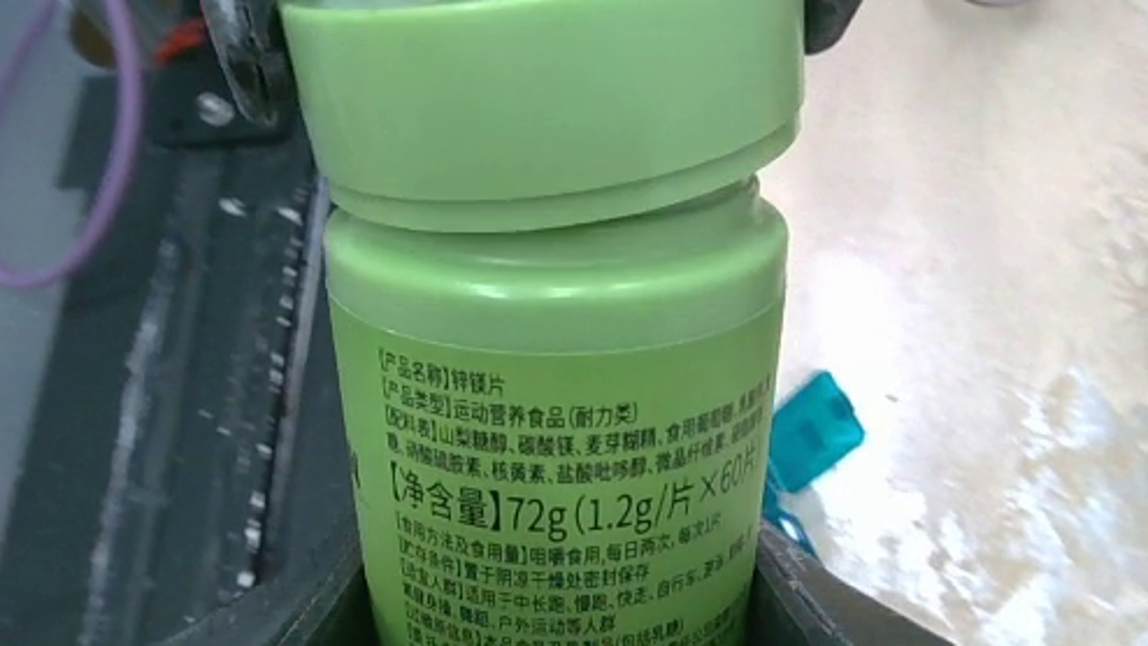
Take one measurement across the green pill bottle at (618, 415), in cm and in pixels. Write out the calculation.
Actual size ≈ 4.5 cm
Edges: (353, 454), (772, 393)
Size in the image = √((772 - 353)² + (454 - 393)²) = 423 px
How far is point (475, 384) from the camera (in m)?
0.08
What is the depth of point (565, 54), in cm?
7.0
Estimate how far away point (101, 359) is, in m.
0.39
